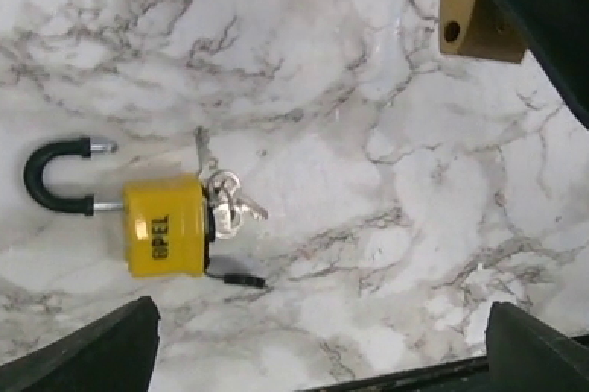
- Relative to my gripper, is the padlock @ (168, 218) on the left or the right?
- left
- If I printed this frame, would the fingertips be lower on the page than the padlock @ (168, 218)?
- yes
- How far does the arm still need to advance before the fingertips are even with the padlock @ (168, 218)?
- 0.105 m
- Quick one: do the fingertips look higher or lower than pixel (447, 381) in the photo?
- higher
